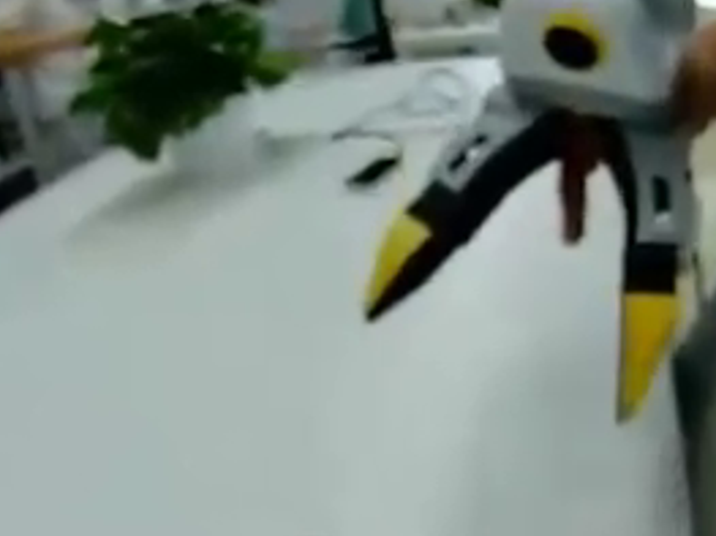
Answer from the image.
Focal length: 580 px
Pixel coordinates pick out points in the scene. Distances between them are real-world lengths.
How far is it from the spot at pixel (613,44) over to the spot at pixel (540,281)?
Straight line: 11.6in.
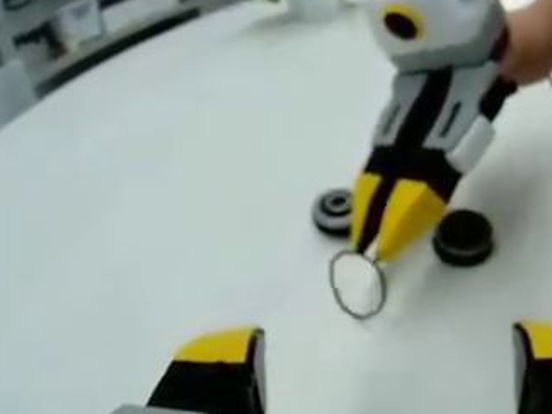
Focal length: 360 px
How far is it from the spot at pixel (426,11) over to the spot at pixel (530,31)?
Straight line: 4.0in.
